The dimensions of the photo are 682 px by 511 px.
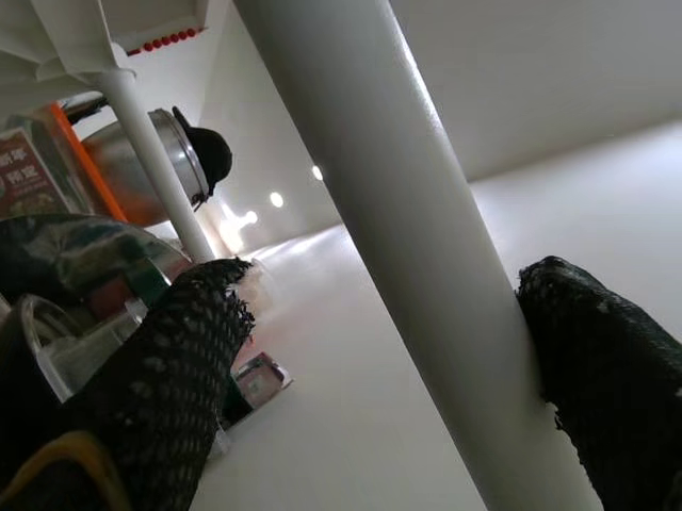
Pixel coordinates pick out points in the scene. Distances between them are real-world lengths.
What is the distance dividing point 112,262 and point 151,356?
1.061 m

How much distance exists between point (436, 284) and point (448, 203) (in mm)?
16

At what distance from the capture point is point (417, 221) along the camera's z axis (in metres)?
0.076

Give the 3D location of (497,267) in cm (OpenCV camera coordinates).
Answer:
(3.0, 0.3, 8.4)

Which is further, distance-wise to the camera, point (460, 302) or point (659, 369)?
point (460, 302)

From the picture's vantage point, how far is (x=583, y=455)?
7.2 centimetres

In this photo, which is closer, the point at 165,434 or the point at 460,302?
the point at 165,434

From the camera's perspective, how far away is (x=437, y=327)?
0.083m

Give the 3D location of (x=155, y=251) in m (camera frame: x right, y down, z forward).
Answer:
(-0.452, 0.003, 1.038)

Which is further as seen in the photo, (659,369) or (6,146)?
(6,146)

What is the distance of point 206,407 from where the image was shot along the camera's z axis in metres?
0.071

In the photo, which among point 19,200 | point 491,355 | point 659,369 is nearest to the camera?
point 659,369

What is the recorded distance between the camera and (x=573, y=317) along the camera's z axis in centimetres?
7.5

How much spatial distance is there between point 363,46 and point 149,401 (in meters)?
0.061

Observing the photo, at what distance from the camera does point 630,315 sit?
0.069 m

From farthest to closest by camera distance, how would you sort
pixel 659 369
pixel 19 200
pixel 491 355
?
pixel 19 200
pixel 491 355
pixel 659 369

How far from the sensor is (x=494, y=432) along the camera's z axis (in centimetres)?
8.3

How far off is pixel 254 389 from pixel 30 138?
72.4cm

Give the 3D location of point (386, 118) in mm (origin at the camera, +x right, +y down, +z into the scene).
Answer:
(7, -21, 69)

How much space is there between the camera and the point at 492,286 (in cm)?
8.4

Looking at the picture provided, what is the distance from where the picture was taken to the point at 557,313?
0.255ft

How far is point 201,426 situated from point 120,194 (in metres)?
1.096

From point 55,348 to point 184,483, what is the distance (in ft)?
2.372
